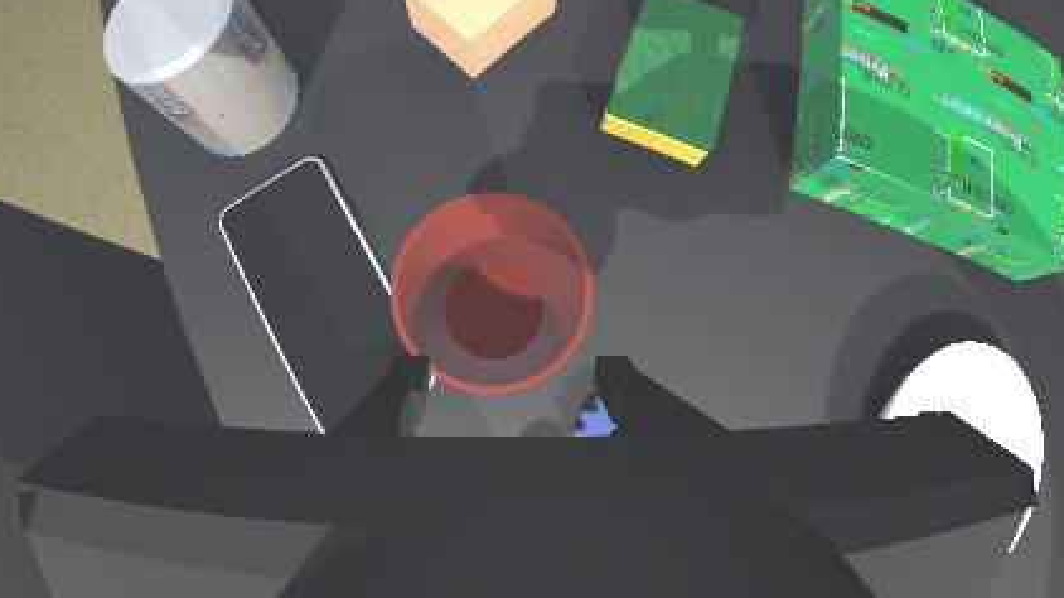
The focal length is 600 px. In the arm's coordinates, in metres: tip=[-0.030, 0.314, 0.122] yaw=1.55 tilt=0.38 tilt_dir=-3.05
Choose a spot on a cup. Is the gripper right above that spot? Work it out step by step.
Cup: at (492, 293)
Where the gripper would land: (508, 371)
Gap right in the image ≈ -0.008 m
Gap up in the image ≈ 0.041 m
Image right, in the arm's axes = (cos(yaw), sin(yaw)) = (cos(1.55), sin(1.55)) = (0.021, 1.000)
Image up, in the arm's axes = (-sin(yaw), cos(yaw)) = (-1.000, 0.021)
Move = gap right · image right + gap up · image up = -0.008 · (0.021, 1.000) + 0.041 · (-1.000, 0.021) = (-0.041, -0.007) m
Target = tip + move = (-0.030, 0.314) + (-0.041, -0.007) = (-0.071, 0.307) m
Length of the move = √((-0.041)² + (-0.007)²) = 0.042 m
Lined up (within 0.02 m)? 0.042 ≥ 0.02, so no
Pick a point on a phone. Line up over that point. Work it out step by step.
Phone: at (316, 288)
Where the gripper would land: (508, 371)
Gap right in the image ≈ -0.104 m
Gap up in the image ≈ 0.043 m
Image right, in the arm's axes = (cos(yaw), sin(yaw)) = (cos(1.55), sin(1.55)) = (0.021, 1.000)
Image up, in the arm's axes = (-sin(yaw), cos(yaw)) = (-1.000, 0.021)
Move = gap right · image right + gap up · image up = -0.104 · (0.021, 1.000) + 0.043 · (-1.000, 0.021) = (-0.045, -0.103) m
Target = tip + move = (-0.030, 0.314) + (-0.045, -0.103) = (-0.075, 0.211) m
Length of the move = √((-0.045)² + (-0.103)²) = 0.112 m
Lined up before moving (within 0.02 m)? 0.112 ≥ 0.02, so no
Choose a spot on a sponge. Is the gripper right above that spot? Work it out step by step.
Sponge: at (674, 74)
Where the gripper would land: (508, 371)
Gap right in the image ≈ 0.092 m
Gap up in the image ≈ 0.161 m
Image right, in the arm's axes = (cos(yaw), sin(yaw)) = (cos(1.55), sin(1.55)) = (0.021, 1.000)
Image up, in the arm's axes = (-sin(yaw), cos(yaw)) = (-1.000, 0.021)
Move = gap right · image right + gap up · image up = 0.092 · (0.021, 1.000) + 0.161 · (-1.000, 0.021) = (-0.159, 0.095) m
Target = tip + move = (-0.030, 0.314) + (-0.159, 0.095) = (-0.189, 0.409) m
Length of the move = √((-0.159)² + 0.095²) = 0.185 m
Lined up (within 0.02 m)? 0.185 ≥ 0.02, so no
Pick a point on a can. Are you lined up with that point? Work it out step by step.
Can: at (202, 56)
Where the gripper would land: (508, 371)
Gap right in the image ≈ -0.137 m
Gap up in the image ≈ 0.134 m
Image right, in the arm's axes = (cos(yaw), sin(yaw)) = (cos(1.55), sin(1.55)) = (0.021, 1.000)
Image up, in the arm's axes = (-sin(yaw), cos(yaw)) = (-1.000, 0.021)
Move = gap right · image right + gap up · image up = -0.137 · (0.021, 1.000) + 0.134 · (-1.000, 0.021) = (-0.137, -0.134) m
Target = tip + move = (-0.030, 0.314) + (-0.137, -0.134) = (-0.167, 0.180) m
Length of the move = √((-0.137)² + (-0.134)²) = 0.192 m
Lined up (within 0.02 m)? 0.192 ≥ 0.02, so no
